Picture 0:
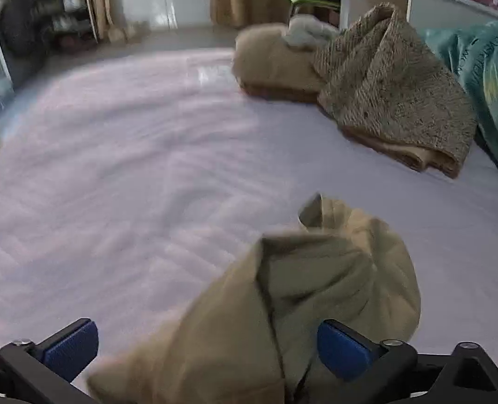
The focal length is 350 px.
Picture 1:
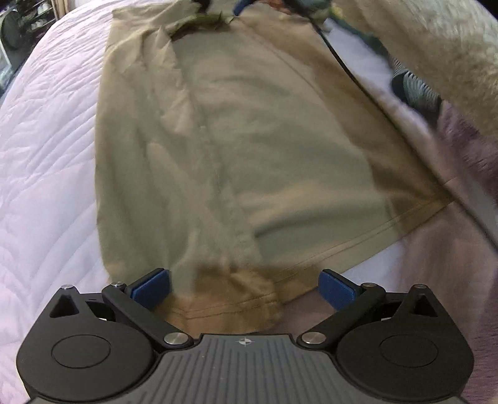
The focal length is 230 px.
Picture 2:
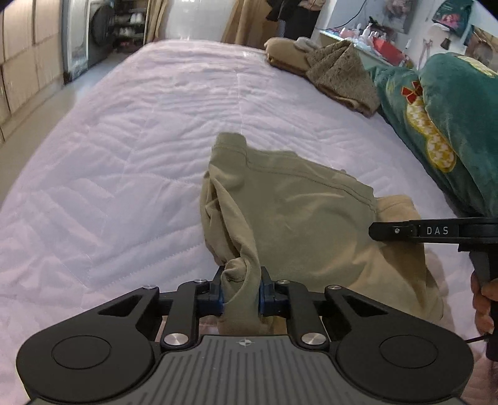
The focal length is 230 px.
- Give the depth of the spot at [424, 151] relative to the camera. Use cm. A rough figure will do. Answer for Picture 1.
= 23
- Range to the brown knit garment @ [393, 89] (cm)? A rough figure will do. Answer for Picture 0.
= 40
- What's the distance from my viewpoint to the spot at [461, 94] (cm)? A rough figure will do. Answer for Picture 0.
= 43
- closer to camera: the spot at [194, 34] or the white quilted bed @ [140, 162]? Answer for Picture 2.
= white quilted bed @ [140, 162]
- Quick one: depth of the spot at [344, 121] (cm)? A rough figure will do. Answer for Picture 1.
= 22
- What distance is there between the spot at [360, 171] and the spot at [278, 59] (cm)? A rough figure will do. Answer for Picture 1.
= 18
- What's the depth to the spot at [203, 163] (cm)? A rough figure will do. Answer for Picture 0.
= 40
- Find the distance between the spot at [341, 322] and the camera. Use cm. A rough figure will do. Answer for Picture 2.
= 7
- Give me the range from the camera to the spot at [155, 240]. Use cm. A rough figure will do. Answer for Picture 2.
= 18
